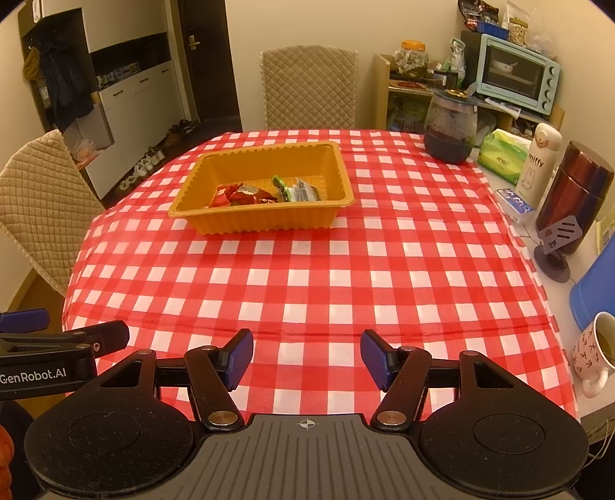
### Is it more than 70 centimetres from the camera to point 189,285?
No.

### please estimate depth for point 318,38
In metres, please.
Approximately 1.10 metres.

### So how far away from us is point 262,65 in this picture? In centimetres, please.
Approximately 104 centimetres.

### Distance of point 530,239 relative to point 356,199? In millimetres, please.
Approximately 350 millimetres.

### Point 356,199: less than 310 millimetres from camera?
No.

